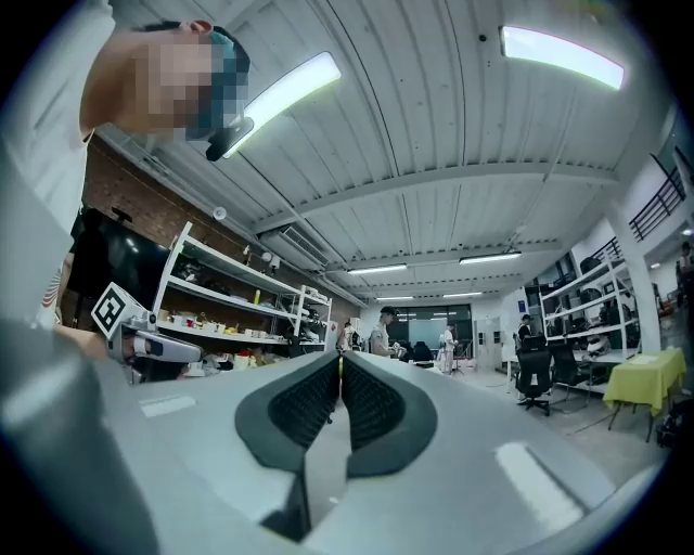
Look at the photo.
Query: Need depth of the point at <202, 209> from the camera.
Result: Around 1.96 m.
Query: What is the depth value of the point at <208, 244>?
Result: It's about 2.06 m away.
Query: Is the point at <438, 308> further back in the scene than the point at <249, 333>?
Result: yes
Query: Estimate the distance between the camera and the point at <352, 247>.
Result: Approximately 3.35 m.
Query: What is the distance between the point at <361, 257> and the point at <202, 209>, measured point to point?
Result: Approximately 3.16 m.
Query: closer to camera: the point at <361, 257> or the point at <388, 243>?
Result: The point at <388, 243> is nearer the lens.
Query: Distance, the point at <438, 308> to the point at <249, 333>?
Result: The distance is about 6.21 m.
